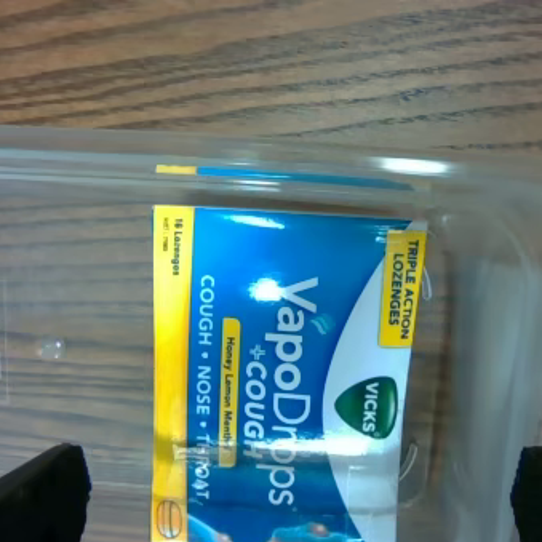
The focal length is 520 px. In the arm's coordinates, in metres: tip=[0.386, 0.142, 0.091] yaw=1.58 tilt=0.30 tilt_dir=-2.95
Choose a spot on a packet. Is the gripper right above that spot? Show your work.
Packet: pixel (288, 286)
Spot straight below the gripper: (305, 375)
Gap right in the image ≈ -0.006 m
Gap up in the image ≈ 0.027 m
Image right, in the arm's axes = (cos(yaw), sin(yaw)) = (cos(1.58), sin(1.58)) = (-0.009, 1.000)
Image up, in the arm's axes = (-sin(yaw), cos(yaw)) = (-1.000, -0.009)
Move = gap right × image right + gap up × image up = -0.006 × (-0.009, 1.000) + 0.027 × (-1.000, -0.009) = (-0.027, -0.006) m
Target = tip + move = (0.386, 0.142) + (-0.027, -0.006) = (0.359, 0.136) m
Length of the move = √((-0.027)² + (-0.006)²) = 0.028 m
Lined up (within 0.02 m)? 0.028 ≥ 0.02, so no
